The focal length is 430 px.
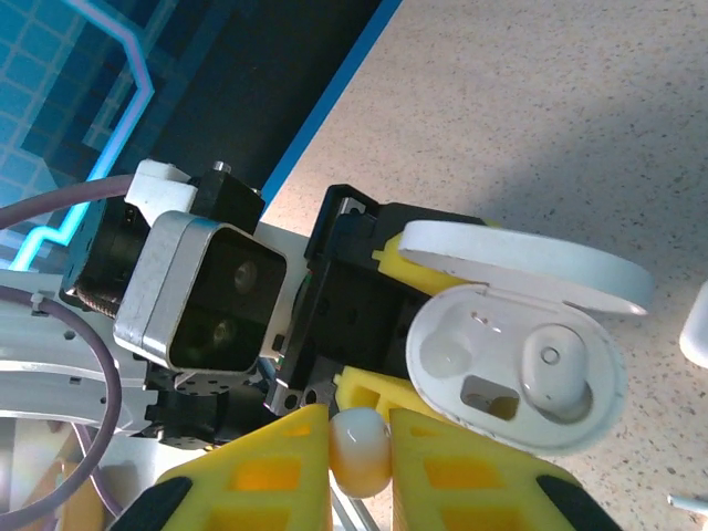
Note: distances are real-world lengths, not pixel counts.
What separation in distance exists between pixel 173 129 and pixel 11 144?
187 millimetres

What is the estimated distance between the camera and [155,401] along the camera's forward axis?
1.231 feet

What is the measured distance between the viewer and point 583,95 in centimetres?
37.2

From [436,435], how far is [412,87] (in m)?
0.523

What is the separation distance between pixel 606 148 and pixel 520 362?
30.3 centimetres

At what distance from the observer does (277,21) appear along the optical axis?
0.607 m

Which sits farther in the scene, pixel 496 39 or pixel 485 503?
pixel 496 39

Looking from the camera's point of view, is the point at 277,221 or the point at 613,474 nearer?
the point at 613,474

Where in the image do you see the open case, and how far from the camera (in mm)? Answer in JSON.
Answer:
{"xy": [514, 365], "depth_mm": 115}

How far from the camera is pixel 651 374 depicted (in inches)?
10.75

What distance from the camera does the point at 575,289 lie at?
0.092m

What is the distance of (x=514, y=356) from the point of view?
115 mm

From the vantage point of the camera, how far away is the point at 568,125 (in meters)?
0.373

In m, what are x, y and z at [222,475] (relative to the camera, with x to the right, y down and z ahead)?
(-0.020, 0.031, 0.065)

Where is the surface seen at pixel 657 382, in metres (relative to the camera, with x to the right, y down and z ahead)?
(0.190, 0.071, 0.269)

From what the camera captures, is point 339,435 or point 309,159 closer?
point 339,435

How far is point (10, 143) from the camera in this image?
52.0 centimetres

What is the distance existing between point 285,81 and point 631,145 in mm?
492
